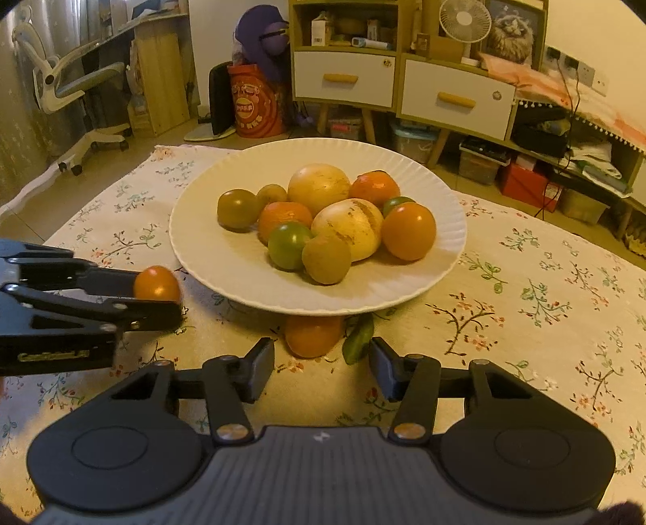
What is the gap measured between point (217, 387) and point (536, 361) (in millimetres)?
182

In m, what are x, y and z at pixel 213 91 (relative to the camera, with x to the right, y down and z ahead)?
(-0.443, -0.760, 1.024)

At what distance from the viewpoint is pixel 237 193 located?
198mm

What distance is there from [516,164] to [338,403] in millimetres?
1031

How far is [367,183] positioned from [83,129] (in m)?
1.969

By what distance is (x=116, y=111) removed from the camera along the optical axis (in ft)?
4.462

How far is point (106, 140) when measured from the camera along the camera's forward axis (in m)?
1.270

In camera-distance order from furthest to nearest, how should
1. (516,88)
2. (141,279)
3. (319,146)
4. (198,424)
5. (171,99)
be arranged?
(171,99), (516,88), (319,146), (141,279), (198,424)

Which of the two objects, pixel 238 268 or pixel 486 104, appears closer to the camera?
pixel 238 268

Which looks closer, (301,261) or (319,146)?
(301,261)

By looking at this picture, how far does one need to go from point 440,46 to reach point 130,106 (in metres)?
1.632

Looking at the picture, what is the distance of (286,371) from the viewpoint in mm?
159

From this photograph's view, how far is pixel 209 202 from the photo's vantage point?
217mm

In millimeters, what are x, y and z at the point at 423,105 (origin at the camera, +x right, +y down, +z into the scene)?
(331, -544, 815)

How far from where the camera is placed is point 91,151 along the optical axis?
4.363ft

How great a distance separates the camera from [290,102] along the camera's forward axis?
3.775 feet

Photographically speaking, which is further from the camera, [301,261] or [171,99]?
[171,99]

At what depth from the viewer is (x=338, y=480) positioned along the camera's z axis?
0.142 feet

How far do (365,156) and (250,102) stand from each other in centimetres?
107.1

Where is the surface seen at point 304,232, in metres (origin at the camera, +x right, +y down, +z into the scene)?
(-0.009, -0.025, 0.178)

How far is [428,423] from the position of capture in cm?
5.9

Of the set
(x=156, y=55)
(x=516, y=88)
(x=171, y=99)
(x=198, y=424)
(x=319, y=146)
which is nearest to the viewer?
(x=198, y=424)

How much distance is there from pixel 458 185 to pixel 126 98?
1.809 meters
